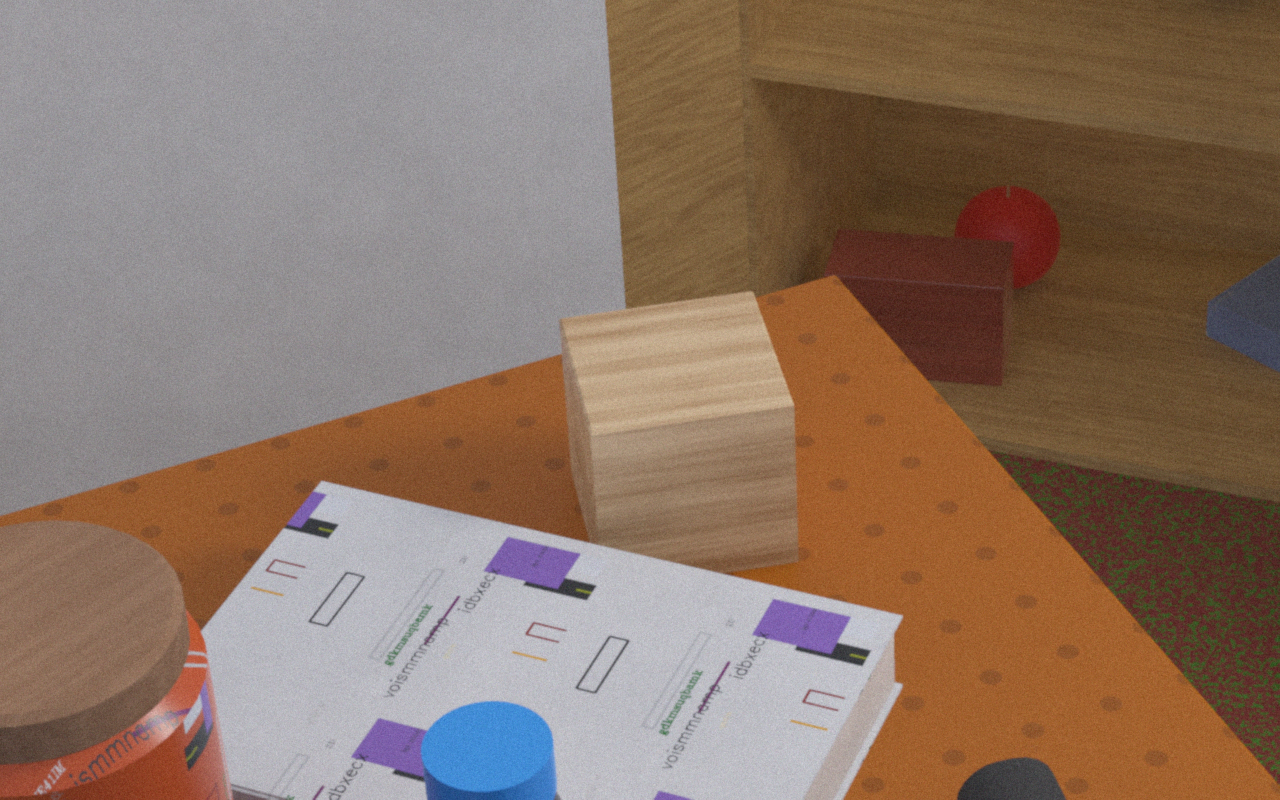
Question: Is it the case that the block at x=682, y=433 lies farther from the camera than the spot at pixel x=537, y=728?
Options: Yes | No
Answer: Yes

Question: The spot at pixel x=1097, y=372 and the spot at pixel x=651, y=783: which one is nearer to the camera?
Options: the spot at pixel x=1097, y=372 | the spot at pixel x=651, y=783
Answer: the spot at pixel x=651, y=783

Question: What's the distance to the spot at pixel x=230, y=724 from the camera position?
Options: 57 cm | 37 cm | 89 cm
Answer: 89 cm

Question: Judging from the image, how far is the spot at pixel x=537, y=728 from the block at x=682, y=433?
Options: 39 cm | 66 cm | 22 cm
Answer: 22 cm

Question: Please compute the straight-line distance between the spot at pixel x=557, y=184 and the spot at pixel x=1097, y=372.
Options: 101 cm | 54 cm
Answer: 101 cm

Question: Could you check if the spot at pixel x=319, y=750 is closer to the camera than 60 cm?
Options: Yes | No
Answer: No

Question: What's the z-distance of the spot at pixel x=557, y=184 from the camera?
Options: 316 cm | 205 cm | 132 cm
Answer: 132 cm

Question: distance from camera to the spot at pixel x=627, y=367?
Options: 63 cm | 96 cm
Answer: 96 cm

